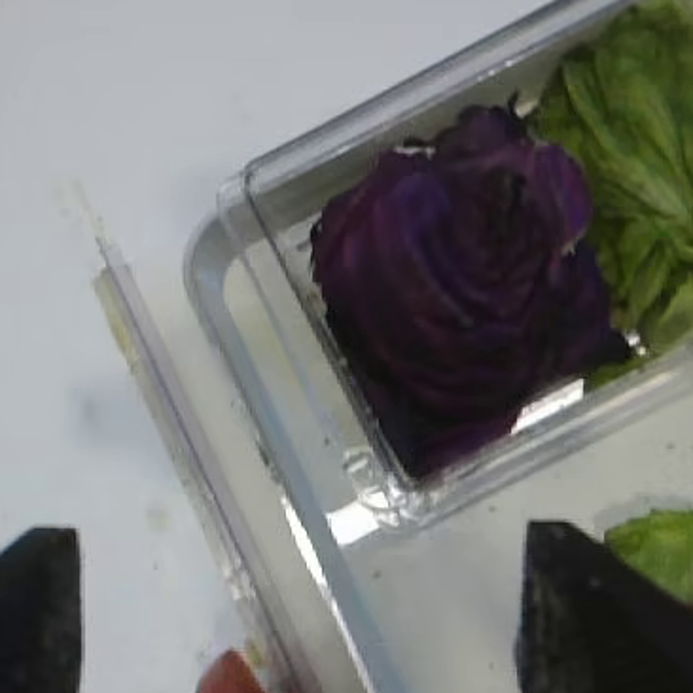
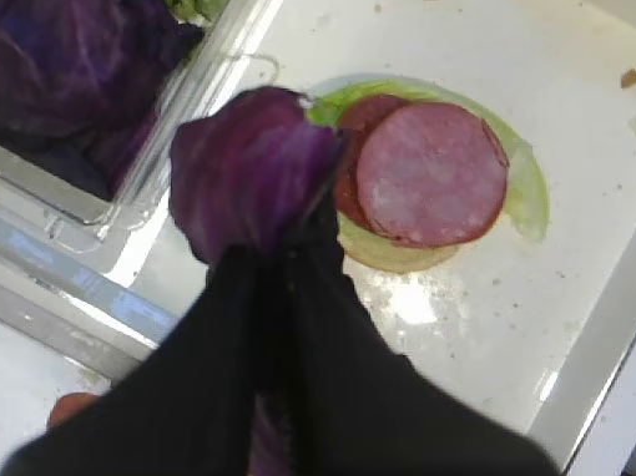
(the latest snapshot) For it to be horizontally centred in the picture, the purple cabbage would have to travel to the right.
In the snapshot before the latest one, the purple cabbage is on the right.
